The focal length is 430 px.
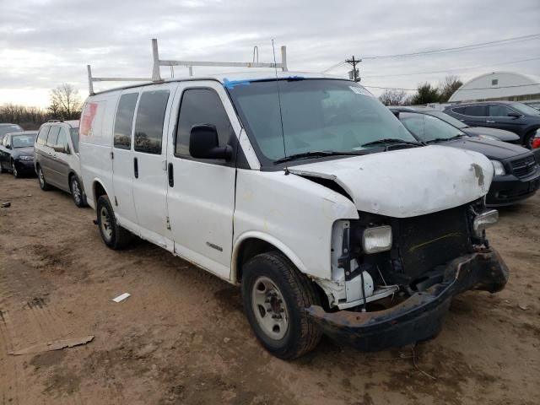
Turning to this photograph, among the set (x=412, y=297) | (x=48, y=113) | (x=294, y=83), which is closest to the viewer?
(x=412, y=297)

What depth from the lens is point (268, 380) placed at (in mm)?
3123

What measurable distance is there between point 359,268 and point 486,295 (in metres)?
2.17

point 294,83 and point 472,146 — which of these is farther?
point 472,146

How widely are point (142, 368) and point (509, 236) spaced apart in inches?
203

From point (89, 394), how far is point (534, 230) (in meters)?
6.11

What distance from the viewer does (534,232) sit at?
616 cm

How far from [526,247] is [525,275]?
1046 millimetres

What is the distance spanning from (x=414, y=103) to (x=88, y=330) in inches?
1885

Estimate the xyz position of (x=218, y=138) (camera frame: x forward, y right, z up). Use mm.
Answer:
(3650, -434, 541)

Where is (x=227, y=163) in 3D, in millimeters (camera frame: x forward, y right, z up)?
(3482, -345, 318)

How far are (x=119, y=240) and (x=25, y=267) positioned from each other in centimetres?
124

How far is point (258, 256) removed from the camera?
3.27 metres

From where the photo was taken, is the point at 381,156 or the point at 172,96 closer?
the point at 381,156

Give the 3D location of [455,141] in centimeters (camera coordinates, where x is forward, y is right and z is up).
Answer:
(730, 315, 104)

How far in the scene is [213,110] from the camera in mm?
3721

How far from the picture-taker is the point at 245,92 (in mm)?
3592

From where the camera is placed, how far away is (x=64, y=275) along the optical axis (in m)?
5.47

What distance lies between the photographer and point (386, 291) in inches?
114

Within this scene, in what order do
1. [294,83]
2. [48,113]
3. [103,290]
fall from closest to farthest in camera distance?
[294,83] < [103,290] < [48,113]

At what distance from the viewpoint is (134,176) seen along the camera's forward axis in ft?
16.3

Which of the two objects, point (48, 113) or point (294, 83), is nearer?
point (294, 83)

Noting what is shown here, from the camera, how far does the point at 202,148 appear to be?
3297 mm
